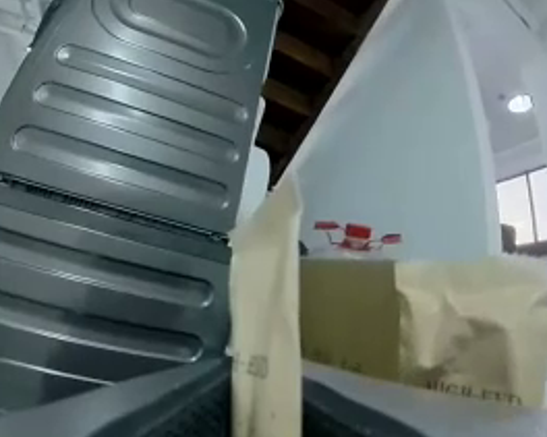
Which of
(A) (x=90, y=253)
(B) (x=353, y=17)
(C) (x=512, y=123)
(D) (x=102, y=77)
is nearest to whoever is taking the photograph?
(A) (x=90, y=253)

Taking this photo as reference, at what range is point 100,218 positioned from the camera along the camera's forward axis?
0.457 meters

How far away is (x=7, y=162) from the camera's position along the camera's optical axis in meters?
0.400

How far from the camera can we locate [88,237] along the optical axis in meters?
0.444

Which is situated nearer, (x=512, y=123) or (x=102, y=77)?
(x=102, y=77)

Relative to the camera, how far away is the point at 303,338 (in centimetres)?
66.8

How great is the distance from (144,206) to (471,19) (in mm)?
2041

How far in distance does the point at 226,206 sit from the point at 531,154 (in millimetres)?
3291

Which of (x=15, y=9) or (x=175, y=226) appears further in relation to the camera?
(x=15, y=9)

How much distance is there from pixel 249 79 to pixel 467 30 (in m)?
1.738

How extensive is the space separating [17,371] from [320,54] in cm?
197.1

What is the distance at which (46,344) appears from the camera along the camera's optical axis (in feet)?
1.267

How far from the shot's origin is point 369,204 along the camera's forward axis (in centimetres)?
148.8

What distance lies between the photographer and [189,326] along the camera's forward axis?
49.4 centimetres

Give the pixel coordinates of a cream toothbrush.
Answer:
[264,288]

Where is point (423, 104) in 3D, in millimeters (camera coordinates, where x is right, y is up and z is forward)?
(687, 512, 1312)

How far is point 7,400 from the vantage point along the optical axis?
0.337 meters

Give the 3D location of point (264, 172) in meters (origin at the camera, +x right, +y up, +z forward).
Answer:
(-0.020, 0.098, 0.667)
